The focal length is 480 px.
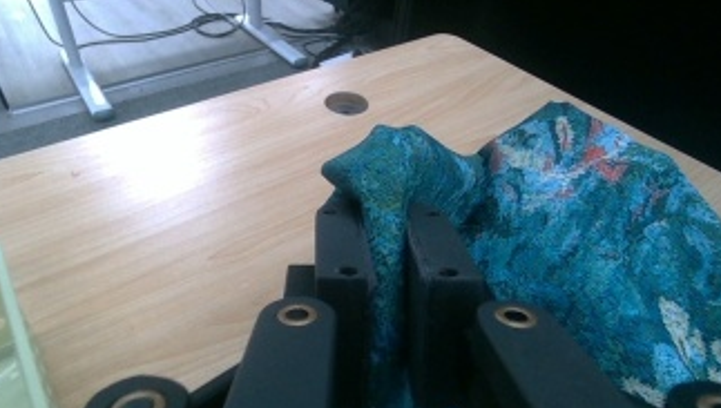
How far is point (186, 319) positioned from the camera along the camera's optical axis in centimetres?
31.6

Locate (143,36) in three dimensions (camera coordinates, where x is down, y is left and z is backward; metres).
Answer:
(-0.696, 0.902, -1.971)

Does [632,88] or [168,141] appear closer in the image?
[168,141]

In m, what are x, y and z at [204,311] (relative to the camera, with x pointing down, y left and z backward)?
(0.074, 0.107, -0.323)

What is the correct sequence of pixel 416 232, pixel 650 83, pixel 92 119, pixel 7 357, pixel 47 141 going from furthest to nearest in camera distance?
pixel 92 119, pixel 47 141, pixel 650 83, pixel 7 357, pixel 416 232

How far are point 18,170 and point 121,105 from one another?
1.319 m

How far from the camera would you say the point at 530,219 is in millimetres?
161

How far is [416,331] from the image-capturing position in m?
0.084

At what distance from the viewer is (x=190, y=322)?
1.034 ft

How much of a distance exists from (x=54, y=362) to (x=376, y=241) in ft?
0.931

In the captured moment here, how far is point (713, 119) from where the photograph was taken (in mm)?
1050

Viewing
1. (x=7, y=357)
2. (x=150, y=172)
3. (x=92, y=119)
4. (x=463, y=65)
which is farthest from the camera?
(x=92, y=119)

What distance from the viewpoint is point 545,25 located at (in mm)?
1364

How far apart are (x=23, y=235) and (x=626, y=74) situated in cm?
126.5

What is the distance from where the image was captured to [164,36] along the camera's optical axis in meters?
1.984

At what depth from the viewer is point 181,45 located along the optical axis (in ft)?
6.372

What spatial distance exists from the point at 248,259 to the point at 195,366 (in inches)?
3.65

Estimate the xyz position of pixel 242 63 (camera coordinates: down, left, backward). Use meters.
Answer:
(-0.548, 0.464, -1.877)

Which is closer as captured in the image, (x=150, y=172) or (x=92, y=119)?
(x=150, y=172)

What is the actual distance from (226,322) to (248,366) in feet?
0.905

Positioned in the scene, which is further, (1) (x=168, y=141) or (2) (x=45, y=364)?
(1) (x=168, y=141)

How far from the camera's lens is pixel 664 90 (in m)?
1.123

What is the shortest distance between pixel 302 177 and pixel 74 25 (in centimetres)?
205.9
